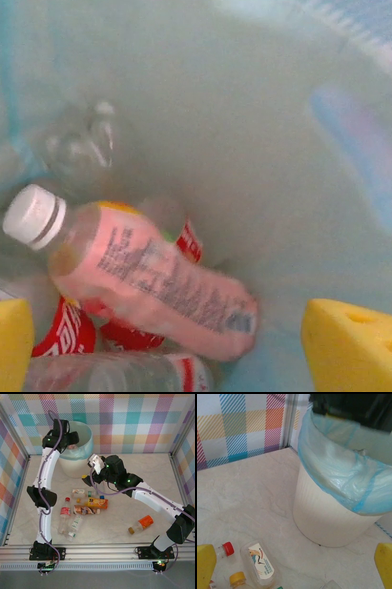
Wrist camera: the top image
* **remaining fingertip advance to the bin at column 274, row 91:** 6 in.
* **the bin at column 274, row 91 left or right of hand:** Right.
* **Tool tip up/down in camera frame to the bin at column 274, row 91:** Up.
